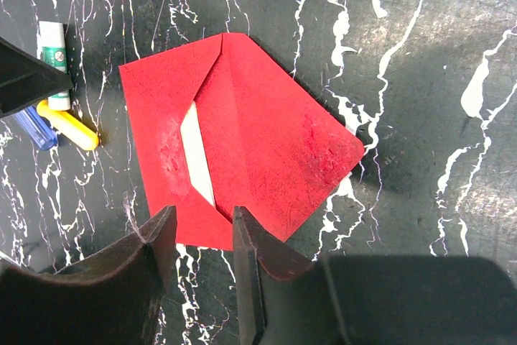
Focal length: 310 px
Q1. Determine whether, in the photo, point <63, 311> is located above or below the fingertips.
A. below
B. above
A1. A. below

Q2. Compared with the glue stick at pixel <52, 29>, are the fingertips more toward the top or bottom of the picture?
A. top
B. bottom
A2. B. bottom

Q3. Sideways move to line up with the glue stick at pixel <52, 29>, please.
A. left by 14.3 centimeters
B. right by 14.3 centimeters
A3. A. left by 14.3 centimeters

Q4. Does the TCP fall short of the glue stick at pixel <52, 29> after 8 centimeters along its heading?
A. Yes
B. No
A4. A. Yes

